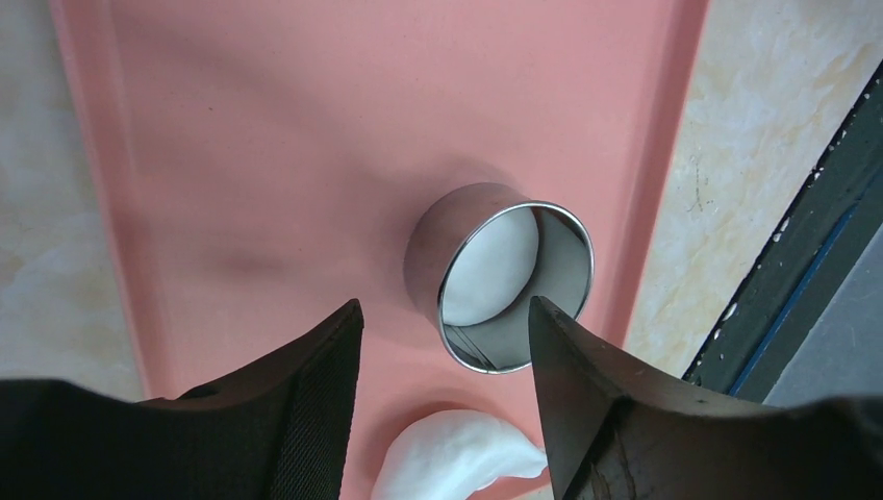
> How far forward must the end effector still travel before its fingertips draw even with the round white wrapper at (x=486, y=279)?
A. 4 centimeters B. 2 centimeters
A
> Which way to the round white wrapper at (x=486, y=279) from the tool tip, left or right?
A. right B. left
A
